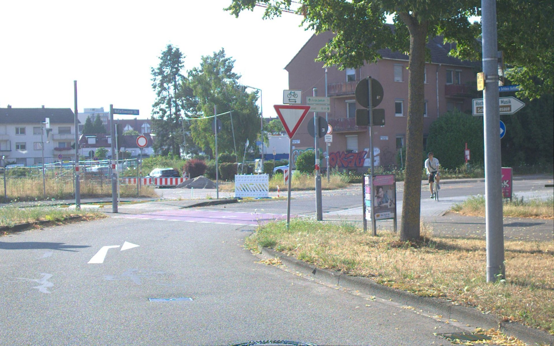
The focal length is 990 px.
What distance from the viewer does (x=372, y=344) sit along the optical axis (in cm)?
842

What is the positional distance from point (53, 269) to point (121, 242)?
18.2ft

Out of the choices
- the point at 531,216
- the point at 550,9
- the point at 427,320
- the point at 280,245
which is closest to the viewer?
the point at 427,320

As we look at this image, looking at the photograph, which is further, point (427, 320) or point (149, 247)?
point (149, 247)

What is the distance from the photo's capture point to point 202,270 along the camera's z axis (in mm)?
14533

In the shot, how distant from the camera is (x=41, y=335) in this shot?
8.94 meters

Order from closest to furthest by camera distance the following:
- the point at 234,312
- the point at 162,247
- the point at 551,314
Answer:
the point at 551,314 < the point at 234,312 < the point at 162,247

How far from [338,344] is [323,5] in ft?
32.9

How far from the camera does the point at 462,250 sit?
51.7ft

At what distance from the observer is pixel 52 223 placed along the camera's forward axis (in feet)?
85.8

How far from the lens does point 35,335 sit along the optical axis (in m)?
8.97

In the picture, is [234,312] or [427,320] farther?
[234,312]

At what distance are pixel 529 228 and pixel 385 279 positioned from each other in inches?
358

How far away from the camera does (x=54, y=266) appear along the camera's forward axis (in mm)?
15334

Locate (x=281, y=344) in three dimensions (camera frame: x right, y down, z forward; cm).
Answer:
(6, 148, 841)

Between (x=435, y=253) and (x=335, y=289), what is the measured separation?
396 cm

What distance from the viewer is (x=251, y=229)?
2382cm

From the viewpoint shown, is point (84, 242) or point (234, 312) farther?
point (84, 242)

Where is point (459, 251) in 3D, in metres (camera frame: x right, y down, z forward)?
(2.95, 1.30, 15.78)

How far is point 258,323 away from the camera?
9.48 m

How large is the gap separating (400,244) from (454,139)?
200 ft

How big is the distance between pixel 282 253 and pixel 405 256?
213 cm

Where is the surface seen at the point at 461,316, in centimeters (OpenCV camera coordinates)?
(177, 138, 938)
